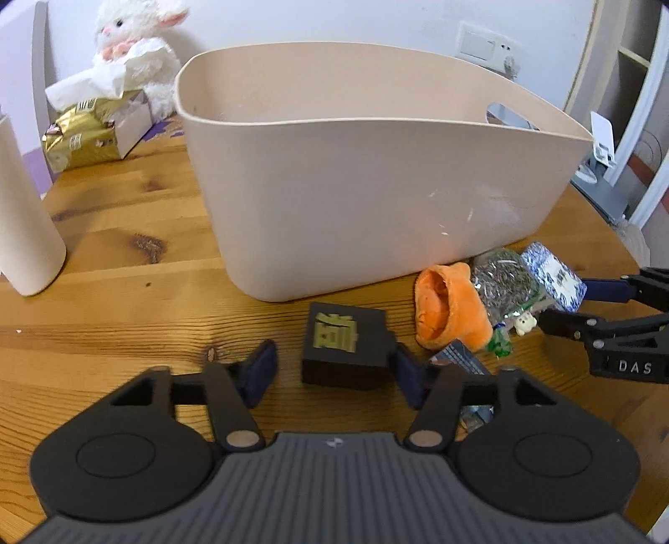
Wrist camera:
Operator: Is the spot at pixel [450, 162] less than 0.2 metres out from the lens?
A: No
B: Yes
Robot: B
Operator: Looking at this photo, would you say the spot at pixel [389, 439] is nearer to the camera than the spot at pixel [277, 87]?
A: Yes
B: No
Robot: A
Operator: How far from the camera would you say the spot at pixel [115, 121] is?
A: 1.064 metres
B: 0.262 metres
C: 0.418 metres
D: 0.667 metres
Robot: B
